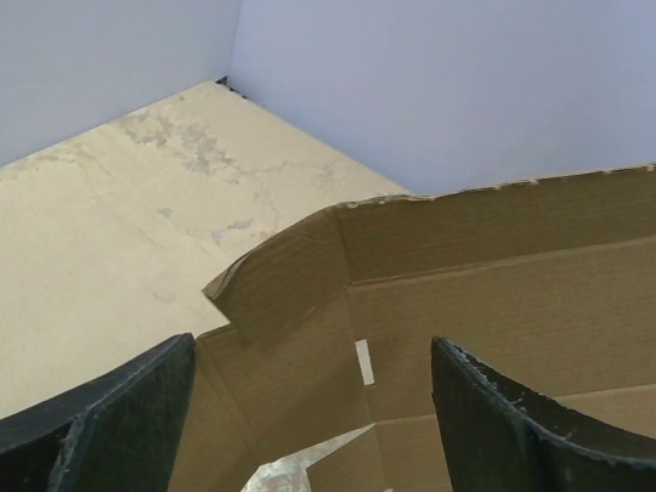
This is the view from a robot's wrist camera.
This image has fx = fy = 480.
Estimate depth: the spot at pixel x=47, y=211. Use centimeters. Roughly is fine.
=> 54
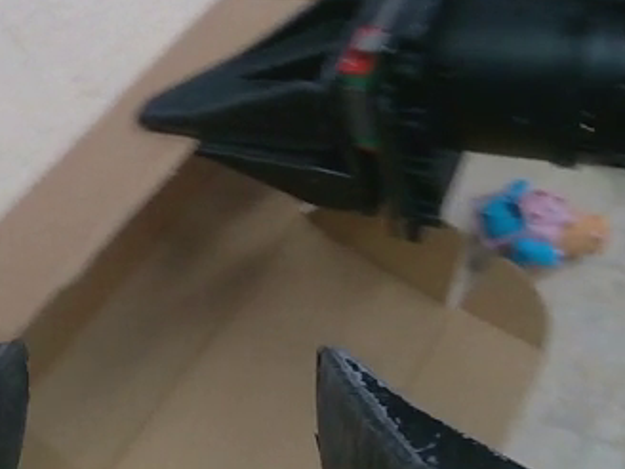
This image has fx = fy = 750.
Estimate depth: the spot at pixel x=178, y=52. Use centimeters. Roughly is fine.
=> 27
